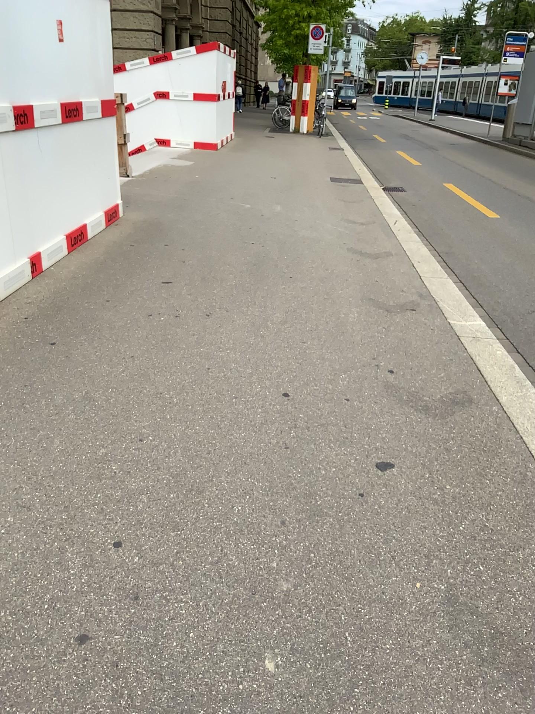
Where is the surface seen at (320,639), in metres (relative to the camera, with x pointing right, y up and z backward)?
(0.14, -0.77, -1.61)

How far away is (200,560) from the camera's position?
72.5 inches

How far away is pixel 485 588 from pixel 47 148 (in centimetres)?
397

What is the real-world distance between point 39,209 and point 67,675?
3464 millimetres

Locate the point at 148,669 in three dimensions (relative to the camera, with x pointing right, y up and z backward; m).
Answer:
(-0.30, -0.79, -1.48)

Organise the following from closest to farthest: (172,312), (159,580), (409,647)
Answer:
(409,647), (159,580), (172,312)

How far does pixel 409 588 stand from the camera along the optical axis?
181cm

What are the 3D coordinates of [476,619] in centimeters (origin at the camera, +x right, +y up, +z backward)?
(60, -77, -172)

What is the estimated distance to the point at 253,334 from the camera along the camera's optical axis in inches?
138

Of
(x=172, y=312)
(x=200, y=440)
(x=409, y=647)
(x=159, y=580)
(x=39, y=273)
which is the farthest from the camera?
(x=39, y=273)

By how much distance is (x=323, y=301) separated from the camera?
4105 millimetres

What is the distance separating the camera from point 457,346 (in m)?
3.60

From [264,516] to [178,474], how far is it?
0.39m

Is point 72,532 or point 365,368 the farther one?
point 365,368

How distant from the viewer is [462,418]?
2.79 m

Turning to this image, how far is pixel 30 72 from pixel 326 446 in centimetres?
332

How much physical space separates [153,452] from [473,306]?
2851 mm

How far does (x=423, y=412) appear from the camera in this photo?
2.81 metres

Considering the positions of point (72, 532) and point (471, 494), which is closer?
point (72, 532)

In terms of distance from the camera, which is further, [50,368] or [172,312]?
[172,312]

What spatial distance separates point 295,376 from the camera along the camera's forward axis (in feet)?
10.0

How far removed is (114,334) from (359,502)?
1.82 metres

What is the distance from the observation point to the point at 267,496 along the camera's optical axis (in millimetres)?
2162
